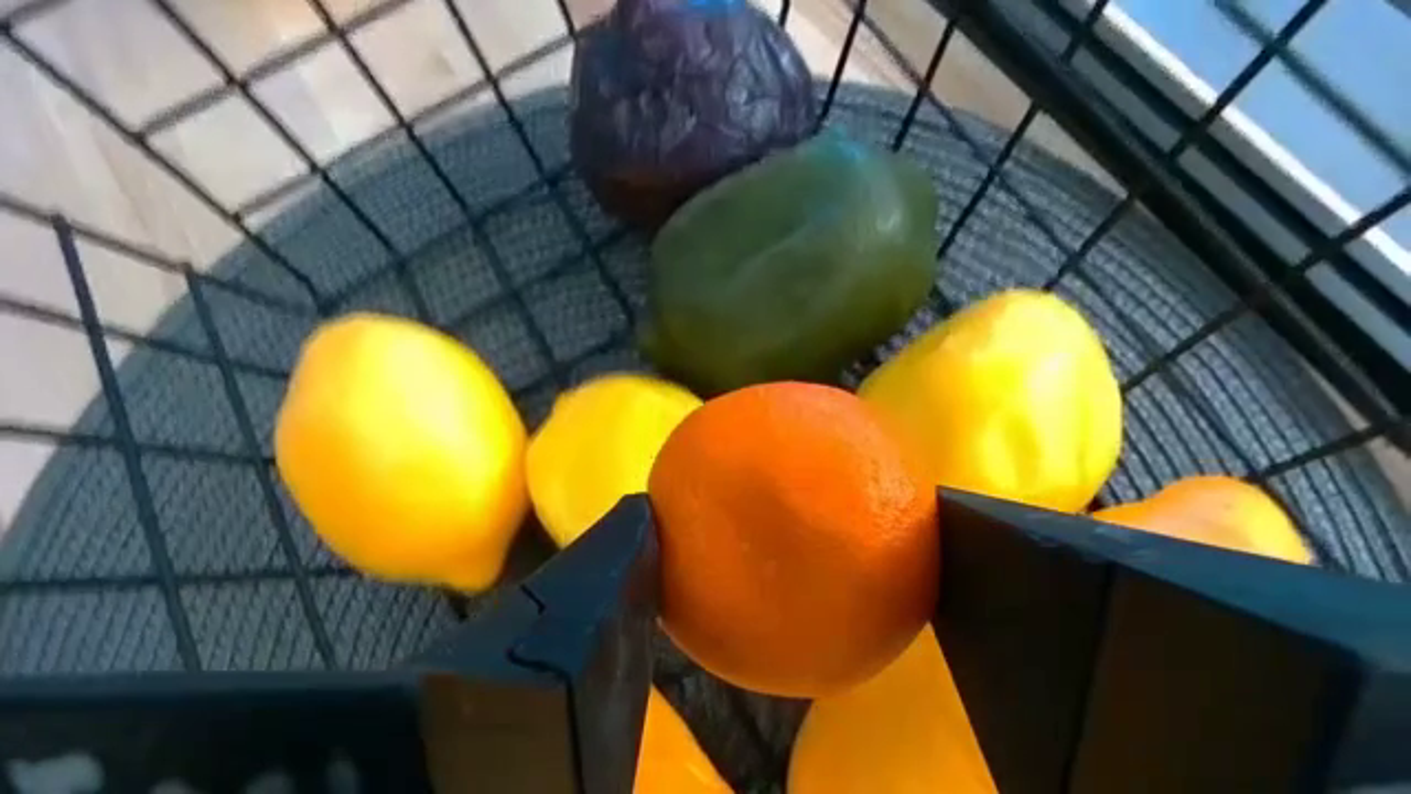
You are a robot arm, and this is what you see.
Of the two ends of the x-interval covering the lemon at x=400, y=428 and the small orange fruit at x=669, y=753, which, left or right, is set by the lemon?
left
If a pointer moved straight across the picture from right to left, would it pass the lemon before the green fruit at x=790, y=274?
no
Once the picture is rotated 180 degrees, which would have the smaller top-origin y pixel value, the small orange fruit at x=669, y=753 or the green fruit at x=790, y=274?
the small orange fruit
